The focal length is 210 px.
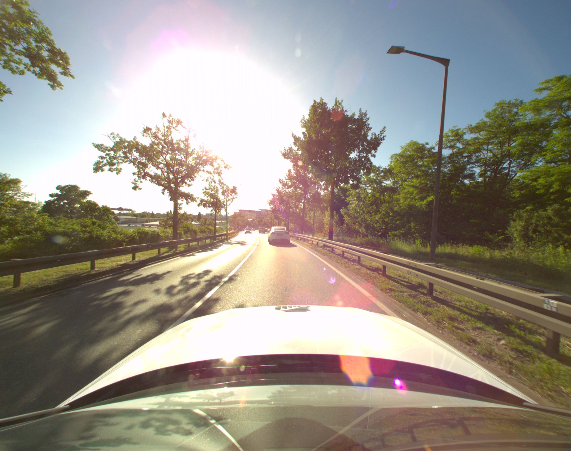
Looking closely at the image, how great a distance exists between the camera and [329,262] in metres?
8.99

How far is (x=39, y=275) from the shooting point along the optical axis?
619 cm

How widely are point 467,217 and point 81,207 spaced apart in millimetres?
33916

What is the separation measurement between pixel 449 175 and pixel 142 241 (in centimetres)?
2536

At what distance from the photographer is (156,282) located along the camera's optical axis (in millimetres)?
6086

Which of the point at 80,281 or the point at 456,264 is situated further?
the point at 456,264

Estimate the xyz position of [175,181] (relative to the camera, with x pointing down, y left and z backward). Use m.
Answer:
(-2.76, 7.48, -14.02)

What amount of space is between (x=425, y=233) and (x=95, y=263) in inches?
845

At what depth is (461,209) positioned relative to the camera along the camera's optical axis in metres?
17.0

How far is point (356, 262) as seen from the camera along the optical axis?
8.24 meters

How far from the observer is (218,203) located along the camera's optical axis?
25.4 meters

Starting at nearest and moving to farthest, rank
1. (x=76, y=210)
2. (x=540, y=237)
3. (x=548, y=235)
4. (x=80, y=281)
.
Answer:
1. (x=80, y=281)
2. (x=540, y=237)
3. (x=548, y=235)
4. (x=76, y=210)

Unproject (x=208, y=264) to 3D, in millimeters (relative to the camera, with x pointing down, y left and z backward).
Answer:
(1631, 3306, -8708)

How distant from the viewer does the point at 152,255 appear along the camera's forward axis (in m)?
10.9

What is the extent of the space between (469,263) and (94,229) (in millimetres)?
18883

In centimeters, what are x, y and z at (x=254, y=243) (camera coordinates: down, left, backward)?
(181, 324, -2010)

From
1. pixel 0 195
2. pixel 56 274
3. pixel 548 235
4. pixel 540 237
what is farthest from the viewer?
pixel 548 235

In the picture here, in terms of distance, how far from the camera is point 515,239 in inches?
450

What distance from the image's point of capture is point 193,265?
8722mm

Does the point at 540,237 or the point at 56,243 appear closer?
the point at 56,243

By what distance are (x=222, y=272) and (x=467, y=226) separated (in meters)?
21.6

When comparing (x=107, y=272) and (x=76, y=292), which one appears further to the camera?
(x=107, y=272)

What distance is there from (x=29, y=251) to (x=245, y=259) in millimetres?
8403
